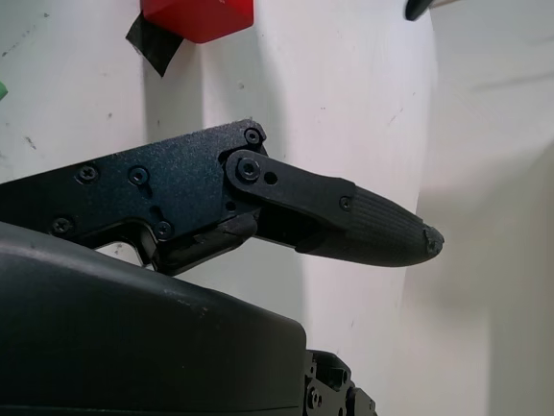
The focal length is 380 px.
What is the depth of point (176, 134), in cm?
24.5
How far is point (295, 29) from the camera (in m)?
0.354
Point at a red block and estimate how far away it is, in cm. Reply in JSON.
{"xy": [202, 21], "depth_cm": 22.5}
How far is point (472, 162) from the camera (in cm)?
85.2
